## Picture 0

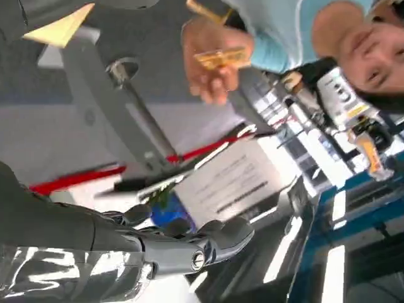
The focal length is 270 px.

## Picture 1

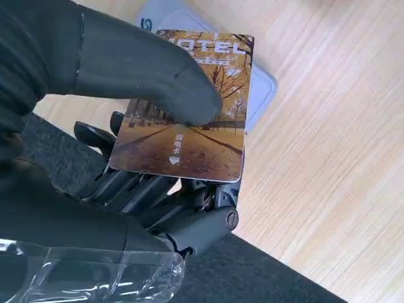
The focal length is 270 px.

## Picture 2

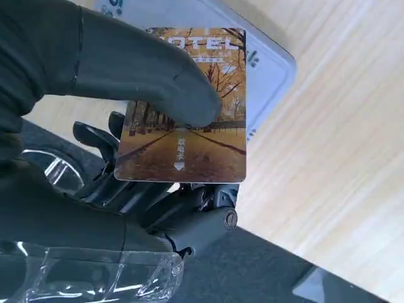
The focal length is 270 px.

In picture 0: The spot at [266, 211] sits seven hundred fifty-four centimetres from the camera.
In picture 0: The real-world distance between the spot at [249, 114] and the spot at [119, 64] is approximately one hundred eighty-six centimetres.
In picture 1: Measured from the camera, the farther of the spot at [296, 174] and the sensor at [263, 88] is the spot at [296, 174].
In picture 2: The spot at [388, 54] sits nineteen centimetres from the camera.
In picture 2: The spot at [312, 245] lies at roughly twenty-eight centimetres from the camera.
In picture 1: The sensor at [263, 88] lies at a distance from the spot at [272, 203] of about twelve centimetres.
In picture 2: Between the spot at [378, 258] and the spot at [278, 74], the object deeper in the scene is the spot at [378, 258].
